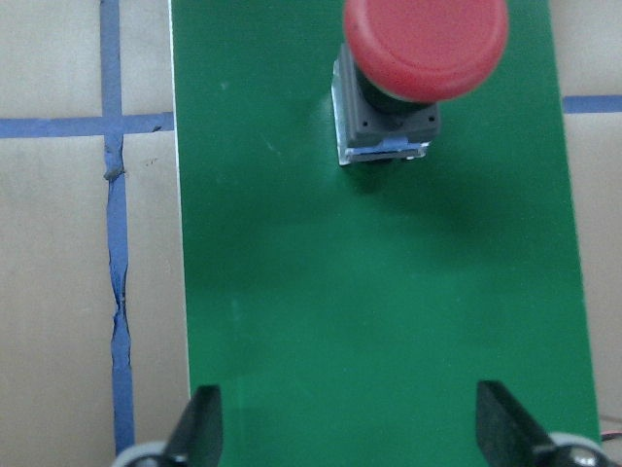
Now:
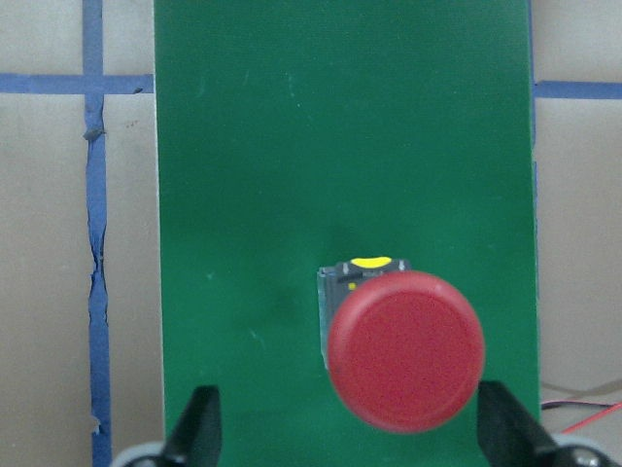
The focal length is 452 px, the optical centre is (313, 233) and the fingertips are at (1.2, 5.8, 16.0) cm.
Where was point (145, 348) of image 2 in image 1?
[171, 393]
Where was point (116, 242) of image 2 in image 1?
[138, 282]
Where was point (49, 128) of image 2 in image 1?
[69, 171]
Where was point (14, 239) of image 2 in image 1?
[35, 283]
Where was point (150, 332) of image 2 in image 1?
[175, 375]
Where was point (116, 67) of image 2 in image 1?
[134, 107]
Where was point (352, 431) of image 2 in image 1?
out of view
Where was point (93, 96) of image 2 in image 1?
[113, 136]
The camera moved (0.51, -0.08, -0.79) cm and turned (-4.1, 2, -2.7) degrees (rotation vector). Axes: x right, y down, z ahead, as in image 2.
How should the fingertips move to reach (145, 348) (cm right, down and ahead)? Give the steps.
In image 1: (171, 393)
Lens distortion: small
Corrected for the turn = (171, 393) rotated by (4.1, -2, 2.7) degrees = (150, 352)
Parallax in x = 150 − 145 = 5 px, too small to triangulate
Depth by eye ≈ 24.0 cm
Right of the camera = (x − centre x) × depth / focal length = (145 − 313) × 24.0 / 452 = -8.9 cm
Down from the camera = (y − centre y) × depth / focal length = (348 − 233) × 24.0 / 452 = 6.1 cm
Offset = (right, down, depth) − fingertips = (-8.9, 6.1, 24.0) − (1.2, 5.8, 16.0) = (-10.1, 0.3, 8.0) cm
Between the fingers? no
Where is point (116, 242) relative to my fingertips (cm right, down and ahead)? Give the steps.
In image 1: (138, 282)
Lens distortion: small
Corrected for the turn = (138, 282) rotated by (4.1, -2, 2.7) degrees = (119, 241)
Parallax in x = 119 − 116 = 3 px, too small to triangulate
Depth by eye ≈ 23.9 cm
Right of the camera = (x − centre x) × depth / focal length = (116 − 313) × 23.9 / 452 = -10.4 cm
Down from the camera = (y − centre y) × depth / focal length = (242 − 233) × 23.9 / 452 = 0.5 cm
Offset = (right, down, depth) − fingertips = (-10.4, 0.5, 23.9) − (1.2, 5.8, 16.0) = (-11.6, -5.3, 7.9) cm
Between the fingers? no
